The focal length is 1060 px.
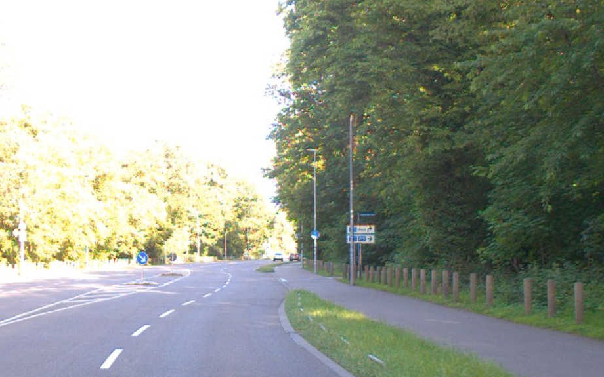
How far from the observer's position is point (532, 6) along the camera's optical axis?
24.2 meters

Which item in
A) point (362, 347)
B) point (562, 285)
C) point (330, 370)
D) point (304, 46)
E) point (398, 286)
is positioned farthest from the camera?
point (398, 286)

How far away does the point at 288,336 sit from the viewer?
66.7 feet

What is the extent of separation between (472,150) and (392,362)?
2174 cm

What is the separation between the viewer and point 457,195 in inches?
1426

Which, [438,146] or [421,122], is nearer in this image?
[438,146]

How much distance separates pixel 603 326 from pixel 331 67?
17475 millimetres

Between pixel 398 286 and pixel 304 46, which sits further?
pixel 398 286

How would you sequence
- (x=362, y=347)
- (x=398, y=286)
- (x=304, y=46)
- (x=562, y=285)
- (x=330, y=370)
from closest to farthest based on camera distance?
(x=330, y=370), (x=362, y=347), (x=562, y=285), (x=304, y=46), (x=398, y=286)

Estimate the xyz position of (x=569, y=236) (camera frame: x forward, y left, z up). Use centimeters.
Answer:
(2823, -694, -122)

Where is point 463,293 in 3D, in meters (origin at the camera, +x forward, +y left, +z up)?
(32.90, -4.95, -3.08)

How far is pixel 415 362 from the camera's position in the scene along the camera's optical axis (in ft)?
42.8

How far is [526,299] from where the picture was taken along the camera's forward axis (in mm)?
23993

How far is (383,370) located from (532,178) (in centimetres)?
1708

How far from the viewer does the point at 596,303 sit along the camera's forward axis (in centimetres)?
2237

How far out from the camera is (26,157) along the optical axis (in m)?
70.4

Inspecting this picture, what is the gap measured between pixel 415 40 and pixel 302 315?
49.3 ft

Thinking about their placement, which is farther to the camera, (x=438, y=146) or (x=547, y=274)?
(x=438, y=146)

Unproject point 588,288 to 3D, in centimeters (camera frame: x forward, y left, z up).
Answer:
(2254, -594, -199)

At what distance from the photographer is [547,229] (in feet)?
91.1

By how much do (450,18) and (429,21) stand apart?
2.58 ft

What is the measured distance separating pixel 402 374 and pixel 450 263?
81.2ft

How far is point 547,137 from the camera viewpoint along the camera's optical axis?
24.2m
